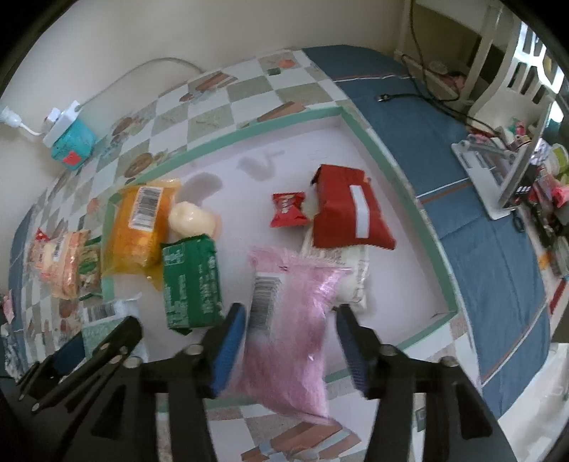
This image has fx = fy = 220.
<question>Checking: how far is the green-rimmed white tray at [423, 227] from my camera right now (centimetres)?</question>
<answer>15.5 centimetres</answer>
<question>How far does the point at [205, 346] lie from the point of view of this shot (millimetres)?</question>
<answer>70 millimetres</answer>
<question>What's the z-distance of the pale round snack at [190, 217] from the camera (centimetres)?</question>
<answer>16.0 centimetres</answer>
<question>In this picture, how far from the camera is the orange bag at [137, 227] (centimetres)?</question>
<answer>15.7 centimetres</answer>
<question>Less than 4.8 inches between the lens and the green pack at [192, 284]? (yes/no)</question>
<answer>no</answer>
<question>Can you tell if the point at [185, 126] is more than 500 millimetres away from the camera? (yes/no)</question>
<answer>no</answer>
